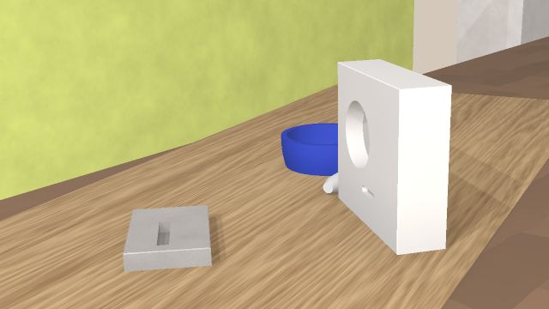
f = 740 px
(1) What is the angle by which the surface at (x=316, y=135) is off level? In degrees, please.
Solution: 86 degrees.
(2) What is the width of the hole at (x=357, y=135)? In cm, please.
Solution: 4.2 centimeters.
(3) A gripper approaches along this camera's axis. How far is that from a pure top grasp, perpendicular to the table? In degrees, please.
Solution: 74 degrees.
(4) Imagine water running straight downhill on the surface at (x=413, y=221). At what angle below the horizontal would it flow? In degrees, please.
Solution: 90 degrees.
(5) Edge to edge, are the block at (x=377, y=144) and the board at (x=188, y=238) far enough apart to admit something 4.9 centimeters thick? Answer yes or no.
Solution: Yes.
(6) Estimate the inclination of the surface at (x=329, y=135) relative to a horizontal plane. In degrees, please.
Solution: 86 degrees.
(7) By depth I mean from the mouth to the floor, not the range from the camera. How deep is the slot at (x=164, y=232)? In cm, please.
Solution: 0.7 centimeters.
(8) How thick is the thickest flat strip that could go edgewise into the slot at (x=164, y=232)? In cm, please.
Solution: 0.7 centimeters.
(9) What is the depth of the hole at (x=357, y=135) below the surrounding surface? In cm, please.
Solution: 1.2 centimeters.
